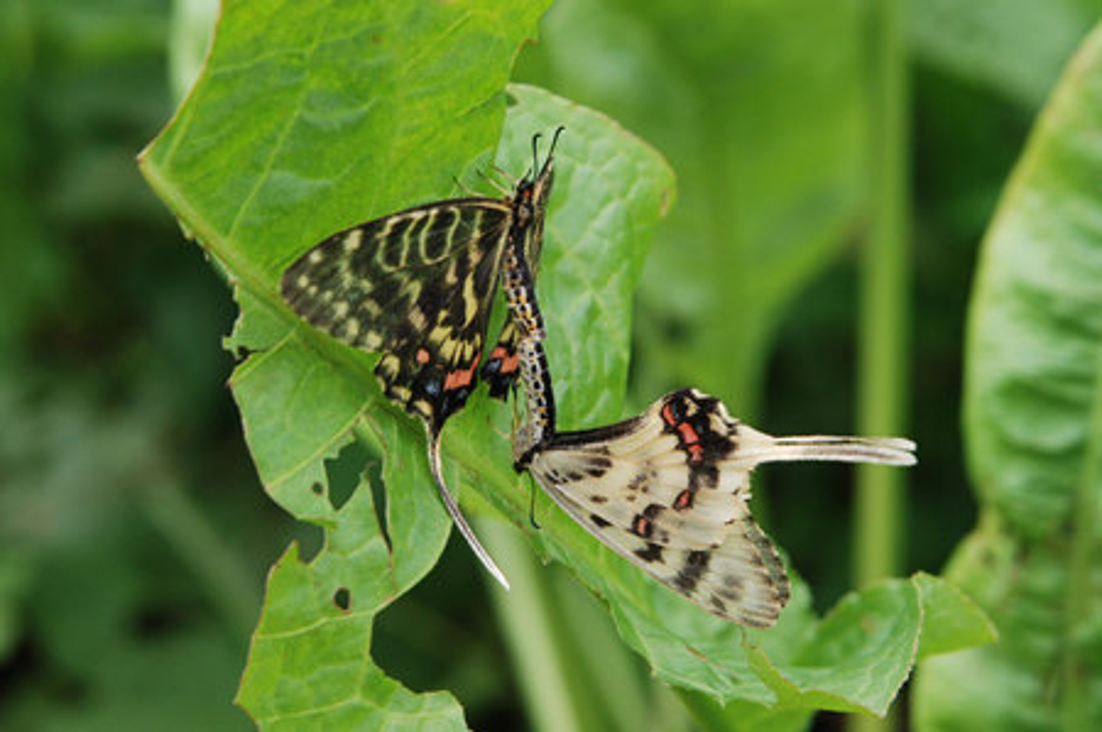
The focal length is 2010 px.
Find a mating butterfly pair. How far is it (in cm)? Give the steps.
Position in the image: (586, 473)
Endpoints: (336, 233), (787, 581)
Apparent size = √((787 - 336)² + (581 - 233)²) = 570 px
Physical size ≈ 5.7 cm
Distance = focal length × physical size / apparent size = 2010 × 5.7 / 570 = 20.1 cm
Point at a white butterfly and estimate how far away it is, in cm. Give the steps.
Position in the image: (686, 493)
Endpoints: (520, 463), (912, 463)
Apparent size = 912 - 520 = 392 px
Physical size ≈ 3.9 cm
Distance = focal length × physical size / apparent size = 2010 × 3.9 / 392 = 20.0 cm
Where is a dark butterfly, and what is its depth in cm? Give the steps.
Position in the image: (429, 302)
Endpoints: (449, 512), (537, 135)
Apparent size = √((537 - 449)² + (512 - 135)²) = 387 px
Physical size ≈ 3.8 cm
Distance = focal length × physical size / apparent size = 2010 × 3.8 / 387 = 19.7 cm
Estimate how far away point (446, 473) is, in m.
0.20
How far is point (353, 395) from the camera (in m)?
0.20
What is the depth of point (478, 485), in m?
0.21
